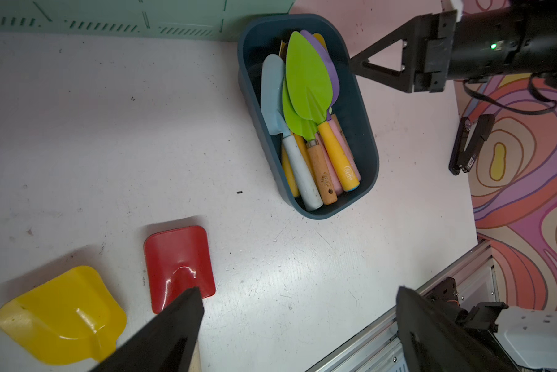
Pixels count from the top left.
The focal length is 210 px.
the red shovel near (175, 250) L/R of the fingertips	Left
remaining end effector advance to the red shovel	12.1 cm
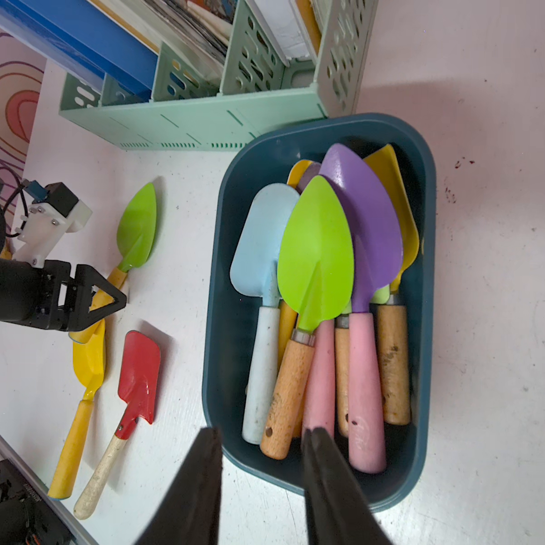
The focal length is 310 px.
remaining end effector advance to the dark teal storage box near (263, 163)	21.8 cm
